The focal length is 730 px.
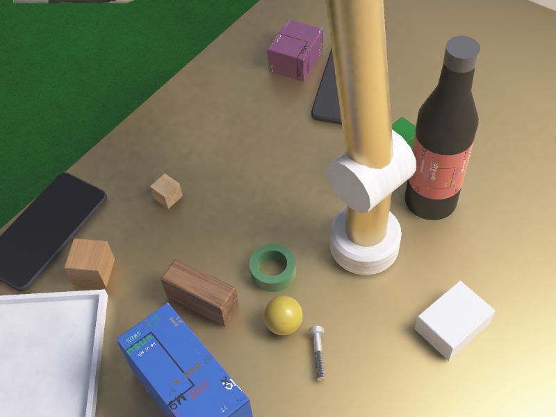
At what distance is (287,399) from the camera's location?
711mm

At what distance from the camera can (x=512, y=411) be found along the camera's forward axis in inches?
27.33

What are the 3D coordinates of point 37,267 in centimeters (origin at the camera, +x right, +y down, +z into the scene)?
(-26.5, 6.5, 80.2)

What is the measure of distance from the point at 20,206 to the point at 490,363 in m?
1.209

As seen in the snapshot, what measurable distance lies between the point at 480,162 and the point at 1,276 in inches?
22.20

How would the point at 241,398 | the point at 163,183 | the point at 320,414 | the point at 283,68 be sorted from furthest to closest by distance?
the point at 283,68, the point at 163,183, the point at 320,414, the point at 241,398

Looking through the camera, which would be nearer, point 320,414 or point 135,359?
point 135,359

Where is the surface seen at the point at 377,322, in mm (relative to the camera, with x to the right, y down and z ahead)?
(103, 118, 755)

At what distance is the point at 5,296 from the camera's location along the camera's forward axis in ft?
2.551

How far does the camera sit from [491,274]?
0.780m

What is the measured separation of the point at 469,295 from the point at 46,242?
0.464 meters

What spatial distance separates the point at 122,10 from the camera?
2001mm

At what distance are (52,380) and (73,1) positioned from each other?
466 mm

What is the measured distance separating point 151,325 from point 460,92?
1.181 ft

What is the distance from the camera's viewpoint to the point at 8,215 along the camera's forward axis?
161.3cm

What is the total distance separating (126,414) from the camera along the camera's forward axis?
71.0 centimetres

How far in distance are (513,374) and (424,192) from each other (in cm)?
20.8

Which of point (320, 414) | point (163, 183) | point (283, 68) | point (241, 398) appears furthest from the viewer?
point (283, 68)

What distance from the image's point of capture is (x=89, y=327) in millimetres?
763

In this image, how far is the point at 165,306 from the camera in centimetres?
68.7

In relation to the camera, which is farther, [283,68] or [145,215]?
[283,68]

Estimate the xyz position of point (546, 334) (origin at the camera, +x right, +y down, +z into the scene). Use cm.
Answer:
(27.2, 12.8, 73.8)

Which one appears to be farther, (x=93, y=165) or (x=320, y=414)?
(x=93, y=165)
